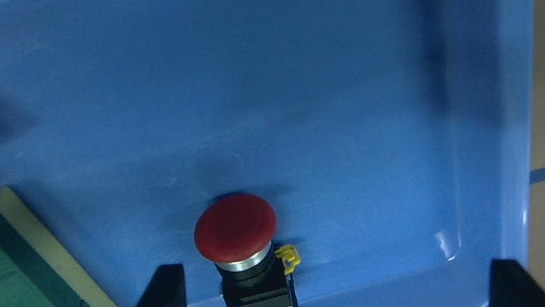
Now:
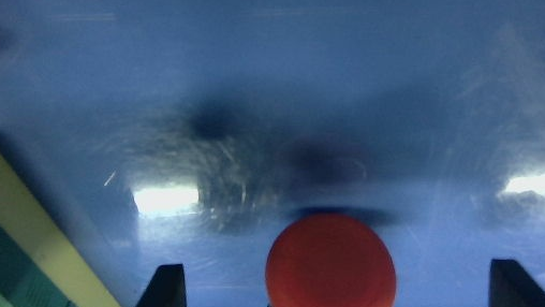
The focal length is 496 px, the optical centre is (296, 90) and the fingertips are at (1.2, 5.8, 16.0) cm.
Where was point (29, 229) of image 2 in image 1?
[46, 247]
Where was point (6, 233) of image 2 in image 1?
[32, 248]
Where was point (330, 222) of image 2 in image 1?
[230, 198]
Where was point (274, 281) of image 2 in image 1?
[199, 238]
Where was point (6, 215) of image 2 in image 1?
[31, 237]
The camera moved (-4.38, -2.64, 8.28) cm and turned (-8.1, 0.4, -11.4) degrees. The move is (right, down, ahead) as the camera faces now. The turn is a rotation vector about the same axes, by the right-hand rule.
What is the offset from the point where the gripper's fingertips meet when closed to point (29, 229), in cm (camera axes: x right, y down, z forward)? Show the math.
Match in image 1: (46, 247)
Lens distortion: small
Corrected for the turn = (46, 247) rotated by (8.1, -0.4, 11.4) degrees = (30, 123)
Shift in y = 123 - 229 = -106 px
Pixels from centre = 123 - 90 = 33 px
Depth = (focal length * move down - pixels from centre * move ahead) / shift = (496 * (-2.64) - 33 * 8.28) / (-106) = (-1309.44 - 273.24) / (-106) = -1582.68 / (-106) = 14.9 cm
Right of the camera = (x - centre x) * depth / focal length = (29 - 296) * 14.9 / 496 = -8.0 cm
Down from the camera = (y - centre y) * depth / focal length = (229 - 90) * 14.9 / 496 = 4.2 cm
From the fingertips = (right, down, depth) - fingertips = (-8.0, 4.2, 14.9) - (1.2, 5.8, 16.0) = (-9.2, -1.6, -1.1) cm
Between the fingers? no
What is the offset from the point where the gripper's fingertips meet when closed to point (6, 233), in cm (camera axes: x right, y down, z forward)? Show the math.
Match in image 1: (32, 248)
Lens distortion: small
Corrected for the turn = (32, 248) rotated by (8.1, -0.4, 11.4) degrees = (16, 121)
Shift in y = 121 - 233 = -112 px
Pixels from centre = 121 - 90 = 31 px
Depth = (focal length * move down - pixels from centre * move ahead) / shift = (496 * (-2.64) - 31 * 8.28) / (-112) = (-1309.44 - 256.68) / (-112) = -1566.12 / (-112) = 14.0 cm
Right of the camera = (x - centre x) * depth / focal length = (6 - 296) * 14.0 / 496 = -8.2 cm
Down from the camera = (y - centre y) * depth / focal length = (233 - 90) * 14.0 / 496 = 4.0 cm
From the fingertips = (right, down, depth) - fingertips = (-8.2, 4.0, 14.0) - (1.2, 5.8, 16.0) = (-9.4, -1.8, -2.0) cm
Between the fingers? no
